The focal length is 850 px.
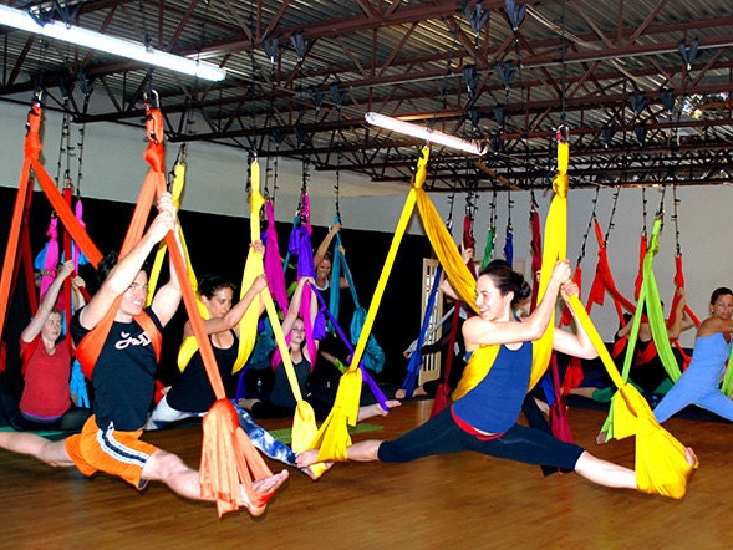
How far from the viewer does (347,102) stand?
12.1m

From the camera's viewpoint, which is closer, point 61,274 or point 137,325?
point 137,325

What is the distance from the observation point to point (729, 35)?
819cm

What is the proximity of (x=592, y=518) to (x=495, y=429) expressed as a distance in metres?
1.06

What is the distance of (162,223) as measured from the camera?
3.39 metres

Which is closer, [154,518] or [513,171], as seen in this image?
[154,518]

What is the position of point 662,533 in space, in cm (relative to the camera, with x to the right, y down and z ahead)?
(150, 131, 425)

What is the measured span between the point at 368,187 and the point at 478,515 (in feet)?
43.6

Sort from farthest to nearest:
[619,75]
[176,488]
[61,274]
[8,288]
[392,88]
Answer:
[392,88]
[619,75]
[61,274]
[8,288]
[176,488]

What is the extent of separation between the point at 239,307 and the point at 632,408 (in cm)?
208

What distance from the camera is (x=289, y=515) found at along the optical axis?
4.32 meters

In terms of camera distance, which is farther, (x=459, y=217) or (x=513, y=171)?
(x=513, y=171)

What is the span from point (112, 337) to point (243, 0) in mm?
5557

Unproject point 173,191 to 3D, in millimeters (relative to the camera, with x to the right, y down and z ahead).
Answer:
(-940, -410, 4195)

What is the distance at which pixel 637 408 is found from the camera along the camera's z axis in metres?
4.09

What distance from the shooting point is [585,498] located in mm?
4962

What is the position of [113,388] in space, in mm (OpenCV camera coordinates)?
(-1091, 492, 3729)

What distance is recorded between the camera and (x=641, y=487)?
3.86 m

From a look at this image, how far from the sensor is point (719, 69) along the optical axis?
30.6 ft

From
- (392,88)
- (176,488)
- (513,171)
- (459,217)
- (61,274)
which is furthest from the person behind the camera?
(513,171)

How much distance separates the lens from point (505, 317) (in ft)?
12.7

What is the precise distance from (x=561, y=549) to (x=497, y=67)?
5.54 metres

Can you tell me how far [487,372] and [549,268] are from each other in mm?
637
